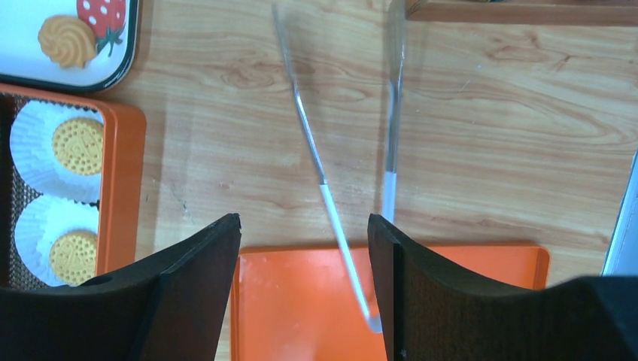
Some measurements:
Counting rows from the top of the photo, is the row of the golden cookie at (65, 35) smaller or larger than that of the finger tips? smaller
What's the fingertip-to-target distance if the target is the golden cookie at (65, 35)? 26.7 centimeters
